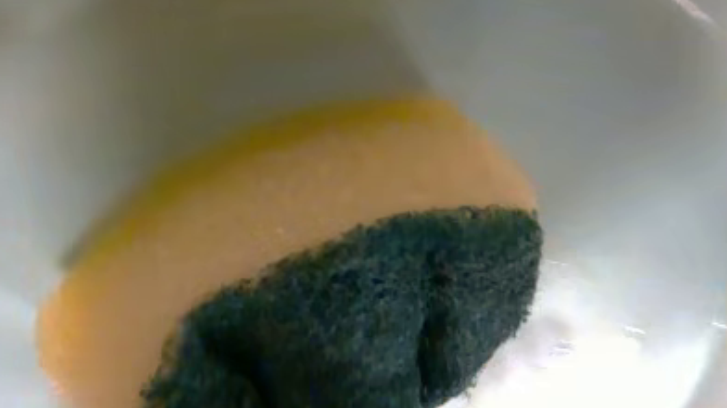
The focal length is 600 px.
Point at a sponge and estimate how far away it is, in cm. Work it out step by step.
Pixel: (297, 297)
Endpoints: (156, 182), (439, 404)
Apparent size = √((439 - 156)² + (404 - 182)²) = 360 px
True size ≈ 4.8 cm
Distance from the camera = focal length · true size / apparent size = 600 · 4.8 / 360 = 8.0 cm
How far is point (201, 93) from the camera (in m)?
0.075
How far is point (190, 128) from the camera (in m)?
0.076
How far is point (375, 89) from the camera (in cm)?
8.3
